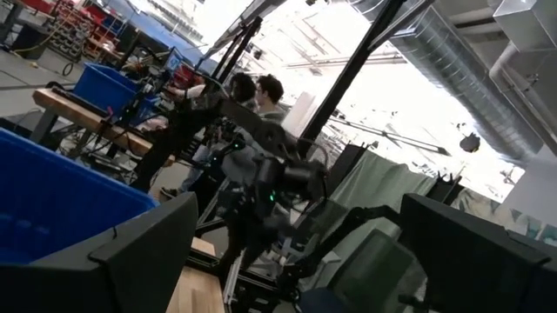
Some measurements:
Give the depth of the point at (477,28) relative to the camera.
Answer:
about 2.43 metres
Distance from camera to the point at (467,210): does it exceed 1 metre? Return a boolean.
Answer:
true
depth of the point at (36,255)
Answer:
about 0.57 metres
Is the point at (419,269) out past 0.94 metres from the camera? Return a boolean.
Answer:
true
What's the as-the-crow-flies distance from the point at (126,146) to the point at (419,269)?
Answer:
about 2.24 metres
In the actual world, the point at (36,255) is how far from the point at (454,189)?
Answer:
about 2.46 metres
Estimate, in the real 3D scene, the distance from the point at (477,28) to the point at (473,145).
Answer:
about 1.88 metres
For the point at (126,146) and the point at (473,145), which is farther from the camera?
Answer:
the point at (473,145)
